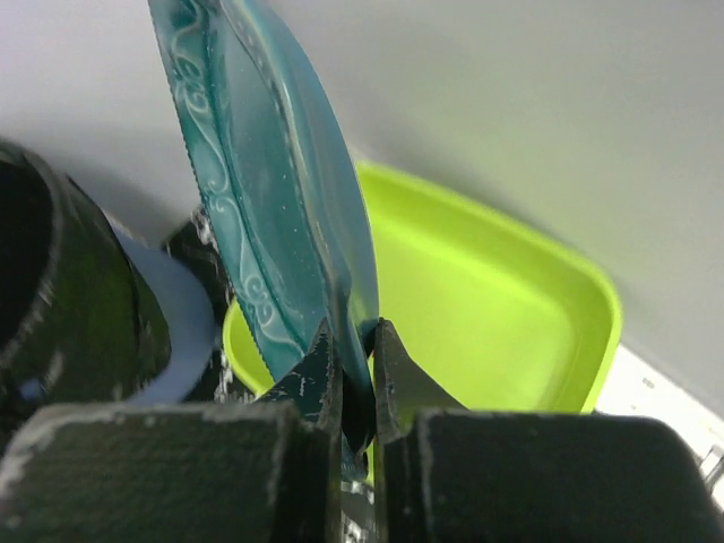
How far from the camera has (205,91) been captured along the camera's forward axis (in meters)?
0.204

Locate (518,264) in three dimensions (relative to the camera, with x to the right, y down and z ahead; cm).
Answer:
(16.6, -1.3, 48.2)

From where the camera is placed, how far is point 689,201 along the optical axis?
279mm

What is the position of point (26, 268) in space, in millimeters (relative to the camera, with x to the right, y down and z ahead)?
(-374, -8, 481)

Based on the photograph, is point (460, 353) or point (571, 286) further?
point (460, 353)

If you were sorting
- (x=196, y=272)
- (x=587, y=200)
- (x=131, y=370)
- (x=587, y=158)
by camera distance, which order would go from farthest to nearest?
1. (x=196, y=272)
2. (x=131, y=370)
3. (x=587, y=200)
4. (x=587, y=158)

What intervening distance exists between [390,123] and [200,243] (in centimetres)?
31.5

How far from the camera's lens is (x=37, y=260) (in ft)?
1.583

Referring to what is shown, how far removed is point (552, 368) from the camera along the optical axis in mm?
462

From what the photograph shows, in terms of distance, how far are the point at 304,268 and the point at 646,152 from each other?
0.740 ft

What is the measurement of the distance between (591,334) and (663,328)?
6.3 centimetres

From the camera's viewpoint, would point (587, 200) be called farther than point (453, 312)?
No

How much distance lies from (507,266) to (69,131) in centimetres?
49.0

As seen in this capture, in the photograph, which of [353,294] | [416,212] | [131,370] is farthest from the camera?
[416,212]

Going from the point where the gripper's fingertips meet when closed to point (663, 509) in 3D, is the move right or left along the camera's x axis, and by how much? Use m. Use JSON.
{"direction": "right", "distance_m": 0.022}

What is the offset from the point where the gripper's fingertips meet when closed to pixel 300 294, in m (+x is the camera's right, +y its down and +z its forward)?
(-0.031, -0.010, 0.072)

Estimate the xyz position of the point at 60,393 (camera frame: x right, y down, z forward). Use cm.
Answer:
(-23.1, 8.8, 33.1)

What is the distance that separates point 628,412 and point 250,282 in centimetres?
41.9

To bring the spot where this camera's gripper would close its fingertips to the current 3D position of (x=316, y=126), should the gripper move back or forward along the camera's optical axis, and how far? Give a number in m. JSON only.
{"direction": "back", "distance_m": 0.036}

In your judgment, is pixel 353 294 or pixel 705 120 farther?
pixel 705 120

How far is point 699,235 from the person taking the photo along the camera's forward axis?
0.968ft

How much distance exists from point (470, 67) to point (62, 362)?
1.221ft

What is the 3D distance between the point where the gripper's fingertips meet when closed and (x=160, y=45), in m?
0.158

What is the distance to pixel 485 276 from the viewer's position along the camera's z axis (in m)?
0.508

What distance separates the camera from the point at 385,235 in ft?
1.816

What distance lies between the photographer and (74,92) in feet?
1.440

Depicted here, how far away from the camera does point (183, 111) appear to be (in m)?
0.217
